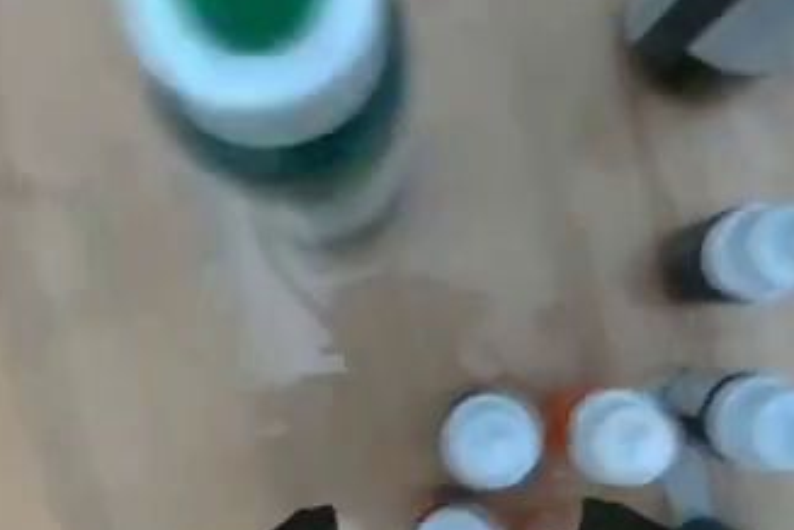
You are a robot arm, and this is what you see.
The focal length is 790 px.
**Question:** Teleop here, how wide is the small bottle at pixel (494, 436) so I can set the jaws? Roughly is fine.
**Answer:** Somewhere near 0.02 meters.

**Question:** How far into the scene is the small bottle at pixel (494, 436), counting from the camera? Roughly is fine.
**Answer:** Estimated at 0.17 meters.

